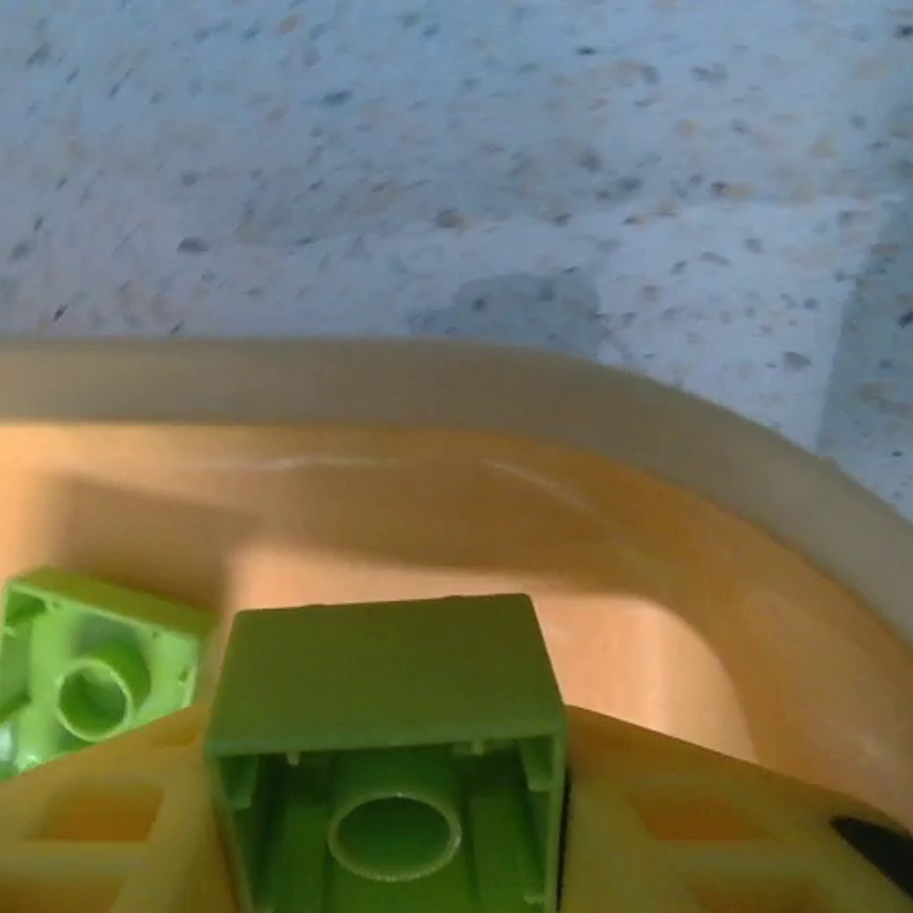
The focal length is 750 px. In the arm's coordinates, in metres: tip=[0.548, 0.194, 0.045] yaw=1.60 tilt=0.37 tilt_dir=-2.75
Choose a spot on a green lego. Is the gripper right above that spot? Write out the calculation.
Green lego: at (335, 790)
Spot straight below the gripper: (398, 740)
Offset right in the image ~ -0.003 m
Offset up in the image ~ 0.004 m
Image right, in the arm's axes = (cos(yaw), sin(yaw)) = (cos(1.60), sin(1.60)) = (-0.029, 1.000)
Image up, in the arm's axes = (-sin(yaw), cos(yaw)) = (-1.000, -0.029)
Move = offset right * image right + offset up * image up = -0.003 * (-0.029, 1.000) + 0.004 * (-1.000, -0.029) = (-0.004, -0.003) m
Target = tip + move = (0.548, 0.194) + (-0.004, -0.003) = (0.544, 0.191) m
Length of the move = sqrt((-0.004)**2 + (-0.003)**2) = 0.005 m
Lined up (within 0.02 m)? 0.005 < 0.02, so yes
